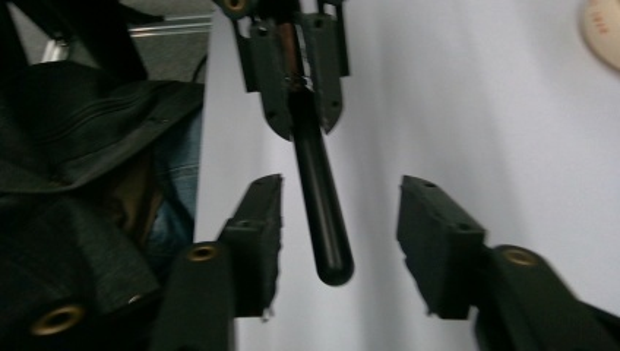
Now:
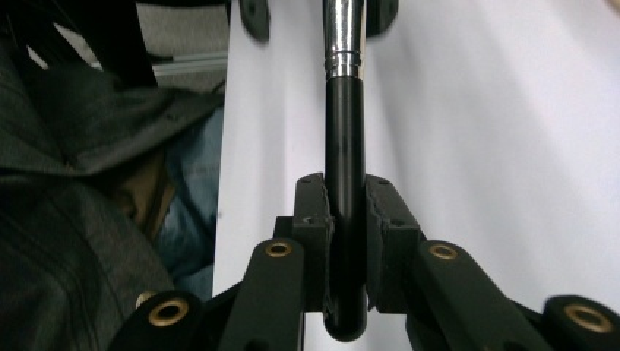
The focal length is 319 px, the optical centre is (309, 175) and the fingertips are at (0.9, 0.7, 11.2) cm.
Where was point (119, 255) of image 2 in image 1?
[109, 261]
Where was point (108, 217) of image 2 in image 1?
[97, 227]
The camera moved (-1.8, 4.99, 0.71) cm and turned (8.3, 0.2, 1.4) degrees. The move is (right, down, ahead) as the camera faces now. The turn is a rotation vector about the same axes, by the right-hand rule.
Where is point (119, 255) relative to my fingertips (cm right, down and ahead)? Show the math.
In image 1: (109, 261)
Lens distortion: small
Without the rotation = (109, 261) rotated by (-8.3, -0.2, -1.4) degrees = (100, 319)
Disparity in y = 319 - 255 = 64 px
Pixels from centre = 319 - 175 = 144 px
Depth = (focal length · move down - pixels from centre · move ahead) / disparity = (319 · 4.99 - 144 · 0.71) / 64 = (1591.81 - 102.24) / 64 = 1489.57 / 64 = 23.3 cm
Right of the camera = (x - centre x) · depth / focal length = (119 - 309) · 23.3 / 319 = -13.9 cm
Down from the camera = (y - centre y) · depth / focal length = (255 - 175) · 23.3 / 319 = 5.8 cm
From the fingertips = (right, down, depth) - fingertips = (-13.9, 5.8, 23.3) - (0.9, 0.7, 11.2) = (-14.8, 5.1, 12.1) cm
Between the fingers? no
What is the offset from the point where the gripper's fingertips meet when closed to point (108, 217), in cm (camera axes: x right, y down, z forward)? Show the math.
In image 1: (97, 227)
Lens distortion: small
Without the rotation = (97, 227) rotated by (-8.3, -0.2, -1.4) degrees = (90, 282)
Disparity in y = 282 - 217 = 65 px
Pixels from centre = 282 - 175 = 107 px
Depth = (focal length · move down - pixels from centre · move ahead) / disparity = (319 · 4.99 - 107 · 0.71) / 65 = (1591.81 - 75.97) / 65 = 1515.84 / 65 = 23.3 cm
Right of the camera = (x - centre x) · depth / focal length = (108 - 309) · 23.3 / 319 = -14.7 cm
Down from the camera = (y - centre y) · depth / focal length = (217 - 175) · 23.3 / 319 = 3.1 cm
From the fingertips = (right, down, depth) - fingertips = (-14.7, 3.1, 23.3) - (0.9, 0.7, 11.2) = (-15.6, 2.4, 12.1) cm
Between the fingers? no
